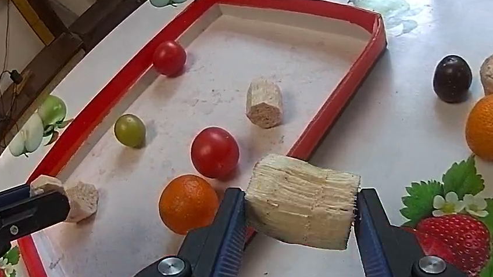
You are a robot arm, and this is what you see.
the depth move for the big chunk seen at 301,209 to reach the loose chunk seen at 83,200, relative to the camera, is farther
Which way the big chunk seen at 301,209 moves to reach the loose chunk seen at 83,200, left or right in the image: left.
